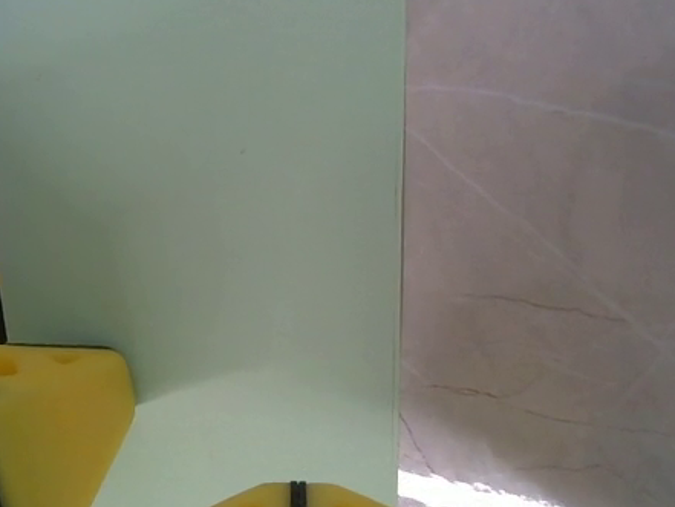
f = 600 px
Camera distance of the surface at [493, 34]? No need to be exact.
4 in.
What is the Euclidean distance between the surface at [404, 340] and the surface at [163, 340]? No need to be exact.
2 in.
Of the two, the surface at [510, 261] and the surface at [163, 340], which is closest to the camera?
The surface at [510, 261].
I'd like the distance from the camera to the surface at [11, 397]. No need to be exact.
3 in.
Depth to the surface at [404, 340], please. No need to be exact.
4 in.
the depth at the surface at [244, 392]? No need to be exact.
5 in.
